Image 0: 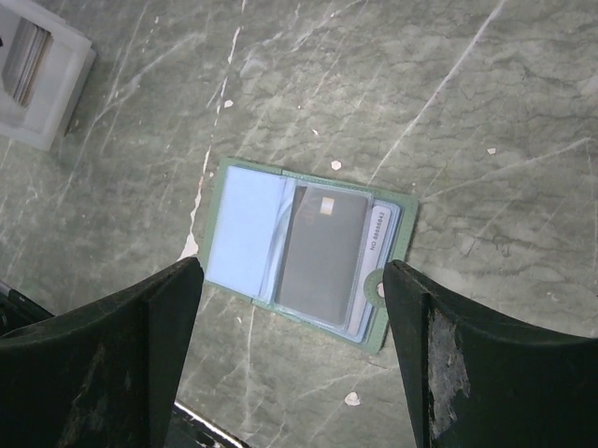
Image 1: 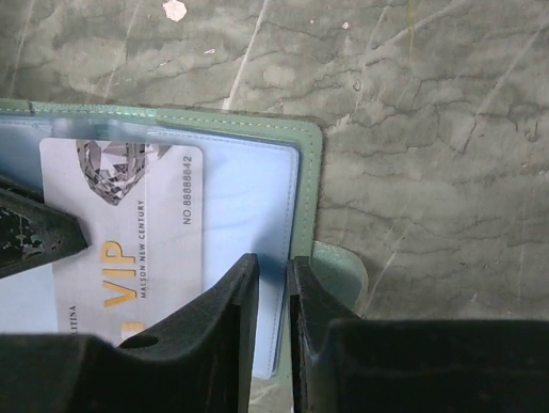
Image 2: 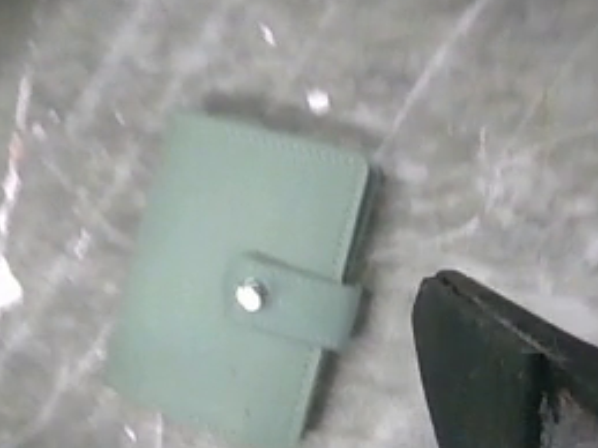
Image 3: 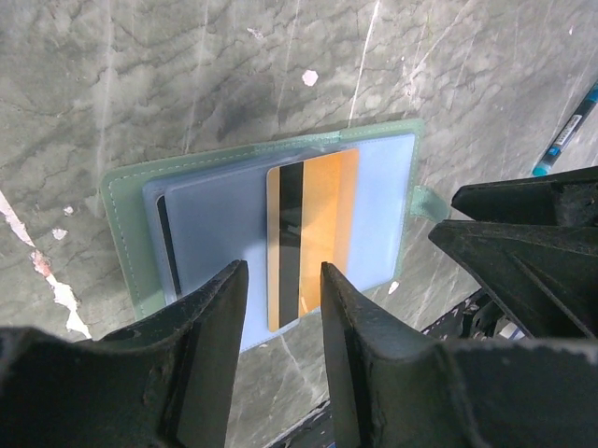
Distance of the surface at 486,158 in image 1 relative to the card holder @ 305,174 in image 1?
2.3 in.
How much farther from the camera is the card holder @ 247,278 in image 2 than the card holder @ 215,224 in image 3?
6.3 in.
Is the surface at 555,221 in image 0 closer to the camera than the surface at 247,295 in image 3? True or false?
False.
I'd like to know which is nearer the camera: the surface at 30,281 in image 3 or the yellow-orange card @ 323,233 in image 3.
The surface at 30,281 in image 3.
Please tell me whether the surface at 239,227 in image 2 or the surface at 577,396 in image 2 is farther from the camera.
The surface at 239,227 in image 2.
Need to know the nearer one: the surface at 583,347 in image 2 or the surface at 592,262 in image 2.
The surface at 583,347 in image 2.
